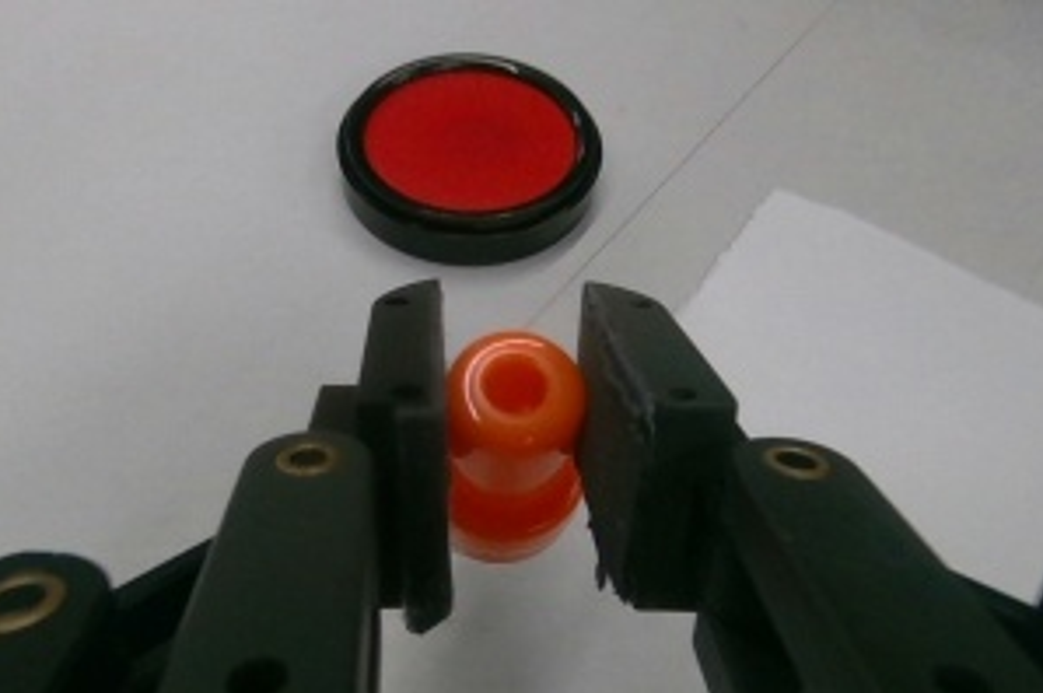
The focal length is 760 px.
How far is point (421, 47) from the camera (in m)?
0.235
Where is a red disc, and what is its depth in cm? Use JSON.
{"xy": [470, 134], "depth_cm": 19.8}
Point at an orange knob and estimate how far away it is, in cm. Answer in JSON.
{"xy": [516, 393], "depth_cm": 10.7}
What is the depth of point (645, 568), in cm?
8.8
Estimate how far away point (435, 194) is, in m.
0.187
